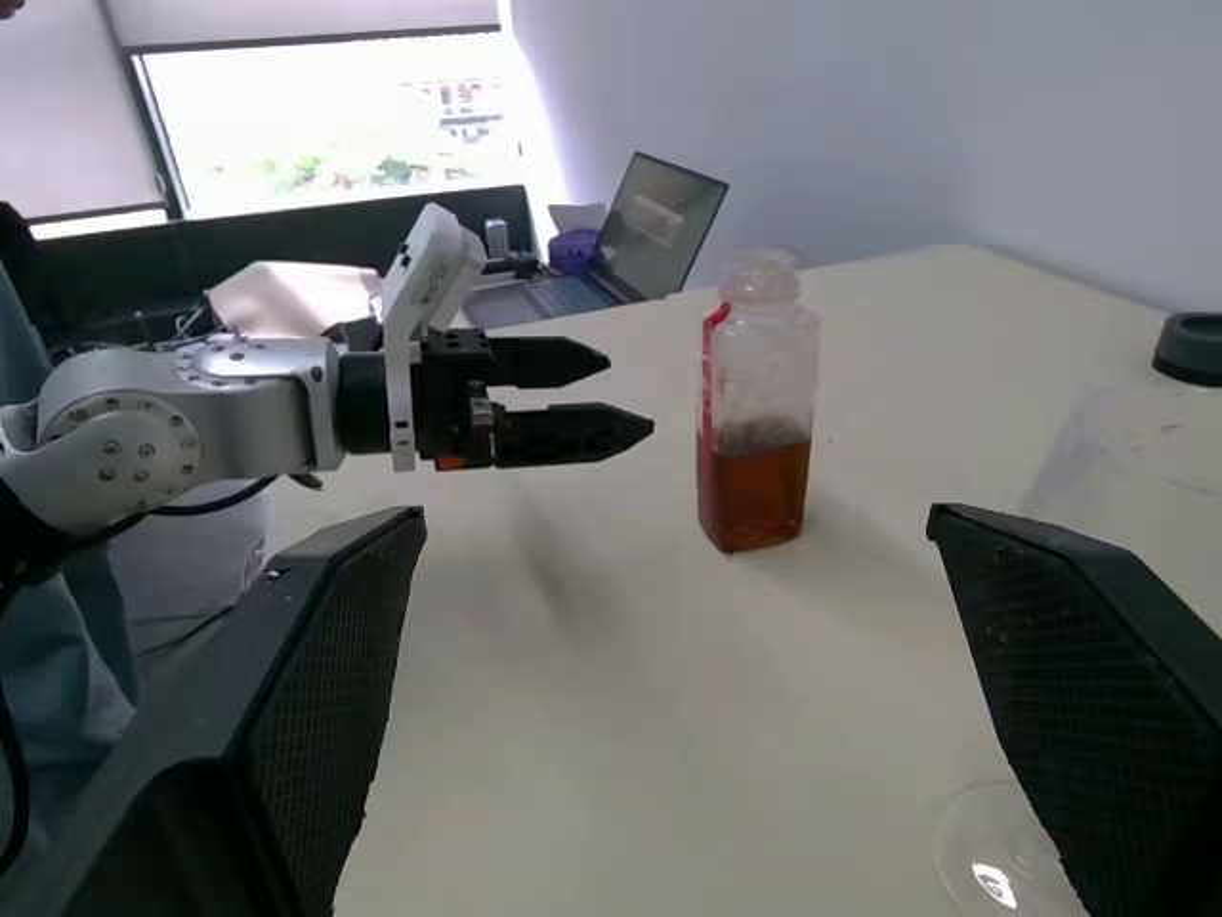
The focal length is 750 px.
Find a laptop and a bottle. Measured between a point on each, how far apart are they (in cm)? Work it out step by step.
Laptop: at (659, 220), depth ~ 107.3 cm
Bottle: at (760, 335), depth ~ 35.0 cm
Gap across the image ~ 28.4 cm
Depth gap = 107.3 - 35.0 = 72.3 cm
Total distance = sqrt(gap across the image**2 + depth gap**2) = sqrt(28.4**2 + 72.3**2) = 77.7 cm
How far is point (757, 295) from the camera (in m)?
0.34
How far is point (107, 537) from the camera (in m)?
0.31
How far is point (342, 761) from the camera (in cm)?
7.1
